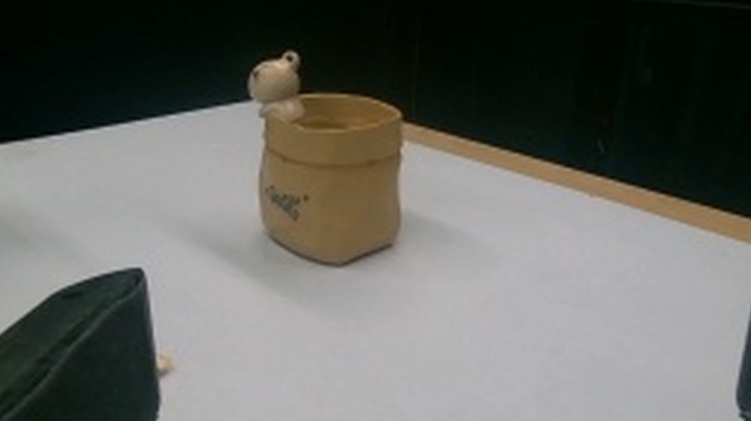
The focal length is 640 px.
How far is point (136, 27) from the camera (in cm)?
101.9
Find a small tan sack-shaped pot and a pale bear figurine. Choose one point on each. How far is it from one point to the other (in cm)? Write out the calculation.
Small tan sack-shaped pot: at (331, 207), depth ≈ 33.5 cm
Pale bear figurine: at (272, 78), depth ≈ 33.5 cm
Gap across the image ≈ 7.4 cm
Depth gap = 33.5 - 33.5 = 0.0 cm
Straight-line distance = sqrt(gap across the image^2 + depth gap^2) = sqrt(7.4^2 + 0.0^2) = 7.4 cm
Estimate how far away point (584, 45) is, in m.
1.503
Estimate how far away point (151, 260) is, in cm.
35.5
